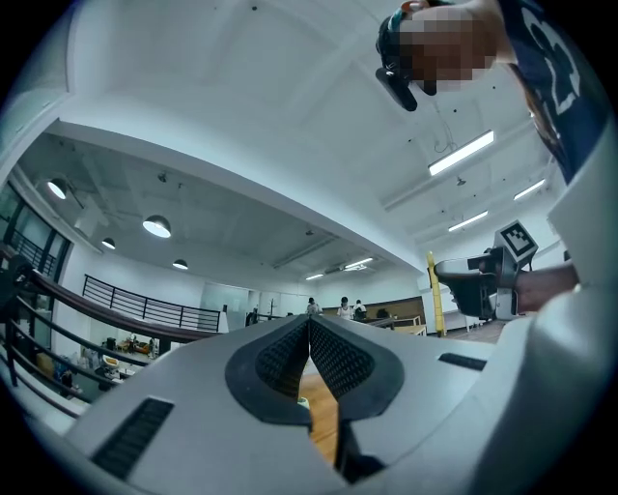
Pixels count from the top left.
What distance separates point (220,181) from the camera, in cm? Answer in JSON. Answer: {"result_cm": 108.3}
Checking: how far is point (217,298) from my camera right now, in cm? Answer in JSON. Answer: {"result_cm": 590.3}
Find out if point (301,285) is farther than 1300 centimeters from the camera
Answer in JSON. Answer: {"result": false}
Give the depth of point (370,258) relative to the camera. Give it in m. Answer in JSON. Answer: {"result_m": 5.285}
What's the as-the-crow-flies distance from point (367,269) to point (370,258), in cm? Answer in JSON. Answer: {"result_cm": 74.0}
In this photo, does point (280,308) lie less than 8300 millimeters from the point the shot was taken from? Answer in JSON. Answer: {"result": true}
